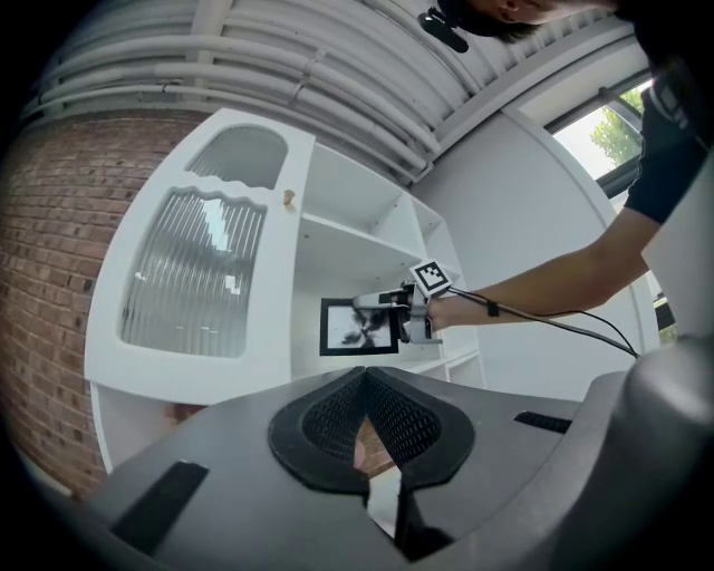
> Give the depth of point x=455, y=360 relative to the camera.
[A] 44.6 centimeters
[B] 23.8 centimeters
[A] 44.6 centimeters
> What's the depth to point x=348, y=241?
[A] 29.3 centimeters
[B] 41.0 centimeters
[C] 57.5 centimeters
[B] 41.0 centimeters
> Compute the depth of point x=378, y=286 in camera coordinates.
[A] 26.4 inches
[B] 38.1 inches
[A] 26.4 inches
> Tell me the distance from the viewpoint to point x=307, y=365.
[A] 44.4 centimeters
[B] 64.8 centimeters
[A] 44.4 centimeters
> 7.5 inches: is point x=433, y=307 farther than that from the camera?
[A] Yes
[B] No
[A] Yes
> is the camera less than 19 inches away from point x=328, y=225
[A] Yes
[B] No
[A] Yes
